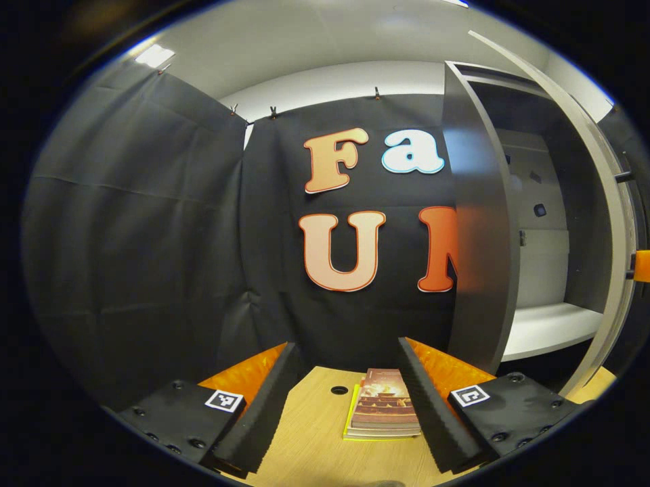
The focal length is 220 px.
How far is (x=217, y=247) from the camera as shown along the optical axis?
76.5 centimetres

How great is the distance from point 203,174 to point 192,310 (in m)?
0.572

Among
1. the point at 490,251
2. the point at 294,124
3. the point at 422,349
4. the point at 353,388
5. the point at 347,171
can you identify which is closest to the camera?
the point at 422,349

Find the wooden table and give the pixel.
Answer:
(317, 439)

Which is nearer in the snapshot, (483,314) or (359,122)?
(483,314)

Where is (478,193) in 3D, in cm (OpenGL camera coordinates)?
(28.4, 11.0, -32.1)

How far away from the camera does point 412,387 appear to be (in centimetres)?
8.8

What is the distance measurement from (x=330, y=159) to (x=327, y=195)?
18.4 centimetres

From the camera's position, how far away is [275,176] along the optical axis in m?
0.883

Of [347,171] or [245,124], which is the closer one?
[347,171]

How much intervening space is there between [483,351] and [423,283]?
384 mm

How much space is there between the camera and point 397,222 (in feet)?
2.220

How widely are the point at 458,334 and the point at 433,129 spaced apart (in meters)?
0.839

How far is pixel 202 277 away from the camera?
0.680 metres

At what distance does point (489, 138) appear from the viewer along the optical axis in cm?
21.1

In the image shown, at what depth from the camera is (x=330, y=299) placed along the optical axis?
0.754 meters

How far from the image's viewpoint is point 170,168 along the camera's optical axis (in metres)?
0.571

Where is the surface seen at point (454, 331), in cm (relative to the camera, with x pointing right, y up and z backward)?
(35.5, -28.1, -47.6)
